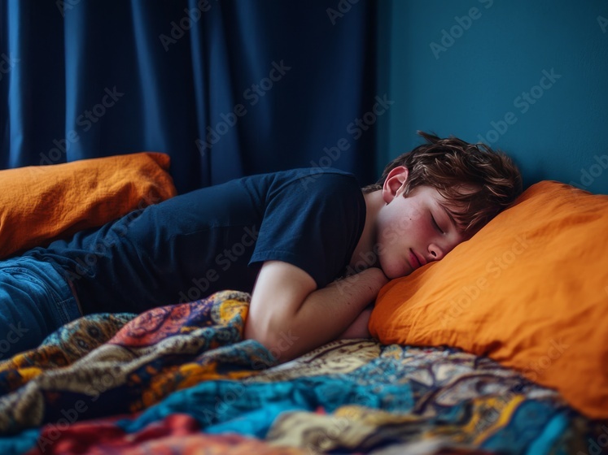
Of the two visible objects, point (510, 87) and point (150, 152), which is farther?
point (150, 152)

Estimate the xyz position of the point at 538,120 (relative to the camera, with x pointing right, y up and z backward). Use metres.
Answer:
(0.51, 0.23, -1.32)

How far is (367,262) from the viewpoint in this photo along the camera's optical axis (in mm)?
1347

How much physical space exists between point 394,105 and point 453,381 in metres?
1.16

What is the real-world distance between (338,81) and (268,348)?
1131 millimetres

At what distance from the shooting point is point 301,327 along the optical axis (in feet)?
3.54

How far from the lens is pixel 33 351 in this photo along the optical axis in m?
0.92

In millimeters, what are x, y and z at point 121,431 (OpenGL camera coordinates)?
(-234, -262, -772)

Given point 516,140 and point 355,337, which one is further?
point 516,140

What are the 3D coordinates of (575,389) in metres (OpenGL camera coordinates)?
(0.36, -0.22, -0.81)

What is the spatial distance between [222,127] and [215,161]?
11cm

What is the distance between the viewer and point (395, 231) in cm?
130

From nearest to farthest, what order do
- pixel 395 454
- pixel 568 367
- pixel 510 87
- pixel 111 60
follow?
pixel 395 454
pixel 568 367
pixel 510 87
pixel 111 60

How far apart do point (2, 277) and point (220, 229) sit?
1.49 feet

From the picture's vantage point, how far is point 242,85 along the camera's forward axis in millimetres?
1943

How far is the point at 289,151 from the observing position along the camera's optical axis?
1989 mm

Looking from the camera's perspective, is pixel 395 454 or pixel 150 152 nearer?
pixel 395 454

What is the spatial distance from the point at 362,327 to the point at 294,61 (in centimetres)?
106

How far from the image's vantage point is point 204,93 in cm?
192

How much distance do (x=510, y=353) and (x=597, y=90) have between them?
0.58m

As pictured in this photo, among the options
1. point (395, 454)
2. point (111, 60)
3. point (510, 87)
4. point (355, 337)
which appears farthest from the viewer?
point (111, 60)

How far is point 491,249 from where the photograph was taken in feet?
3.47

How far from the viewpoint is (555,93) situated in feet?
4.15
